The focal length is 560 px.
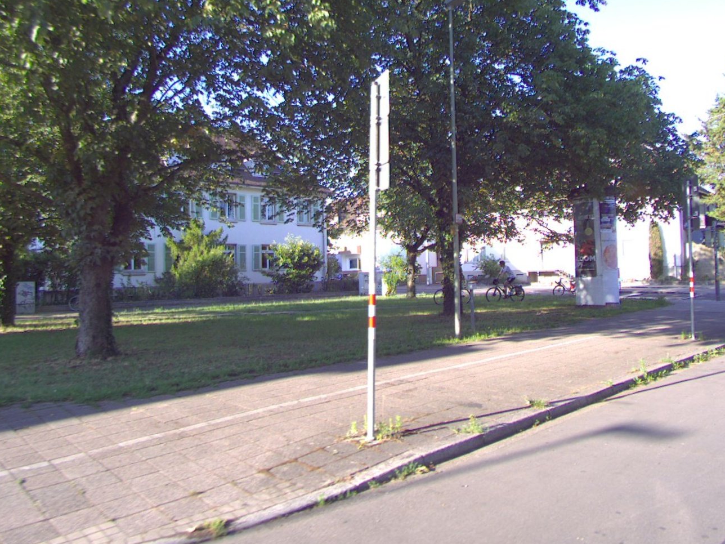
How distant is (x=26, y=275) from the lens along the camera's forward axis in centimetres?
2556

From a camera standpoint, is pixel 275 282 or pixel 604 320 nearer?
pixel 604 320

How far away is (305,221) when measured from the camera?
41.2 metres

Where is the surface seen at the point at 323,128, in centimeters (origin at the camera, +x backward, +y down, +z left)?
(-944, -236, 68)

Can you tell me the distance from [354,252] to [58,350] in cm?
6349

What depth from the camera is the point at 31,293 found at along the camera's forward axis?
990 inches

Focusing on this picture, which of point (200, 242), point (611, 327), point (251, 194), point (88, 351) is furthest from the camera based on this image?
point (251, 194)

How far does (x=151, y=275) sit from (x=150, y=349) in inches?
943

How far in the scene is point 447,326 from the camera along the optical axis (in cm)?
1362

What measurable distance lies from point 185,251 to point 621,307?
941 inches

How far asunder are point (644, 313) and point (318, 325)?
943 cm

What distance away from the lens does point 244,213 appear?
37.7 m

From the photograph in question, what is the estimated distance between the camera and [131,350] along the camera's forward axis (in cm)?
1088

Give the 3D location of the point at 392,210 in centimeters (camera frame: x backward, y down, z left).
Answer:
(-2277, -239, -117)

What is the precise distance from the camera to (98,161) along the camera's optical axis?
28.3 feet

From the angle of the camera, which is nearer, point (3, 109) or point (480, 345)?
point (480, 345)

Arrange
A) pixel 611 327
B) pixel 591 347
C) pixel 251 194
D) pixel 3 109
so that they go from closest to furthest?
1. pixel 591 347
2. pixel 3 109
3. pixel 611 327
4. pixel 251 194

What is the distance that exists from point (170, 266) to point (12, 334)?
19.8 metres

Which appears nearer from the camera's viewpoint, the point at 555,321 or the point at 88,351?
the point at 88,351

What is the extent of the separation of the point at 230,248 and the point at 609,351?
99.8 feet

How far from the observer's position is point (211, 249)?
1247 inches

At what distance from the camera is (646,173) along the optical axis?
2081 centimetres

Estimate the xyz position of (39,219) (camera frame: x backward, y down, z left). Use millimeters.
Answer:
(-13881, -1281, 8341)
